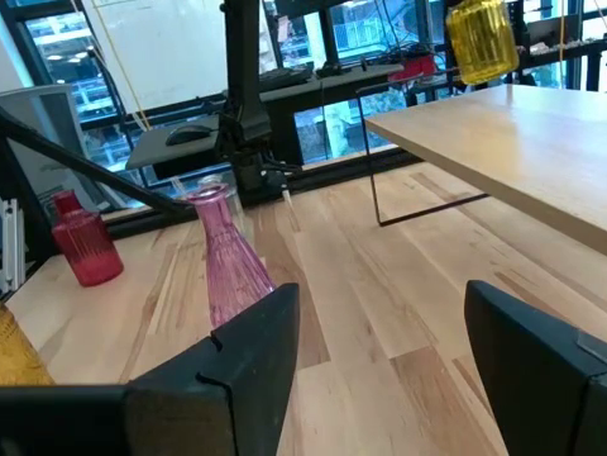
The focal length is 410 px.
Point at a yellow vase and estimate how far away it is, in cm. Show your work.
Location: (479, 27)
Opposite edges: (453, 46), (510, 31)
Apparent size = √((510 − 453)² + (46 − 31)²) = 59 px
True size ≈ 5.9 cm
Depth = focal length × true size ÷ apparent size = 410 × 5.9 ÷ 59 = 41.0 cm
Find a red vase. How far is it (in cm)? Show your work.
Location: (80, 229)
Opposite edges: (60, 193), (104, 281)
Apparent size = √((104 − 60)² + (281 − 193)²) = 98 px
True size ≈ 12.9 cm
Depth = focal length × true size ÷ apparent size = 410 × 12.9 ÷ 98 = 54.0 cm
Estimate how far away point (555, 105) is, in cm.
37.2
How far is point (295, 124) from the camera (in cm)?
111.9
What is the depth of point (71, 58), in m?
3.001
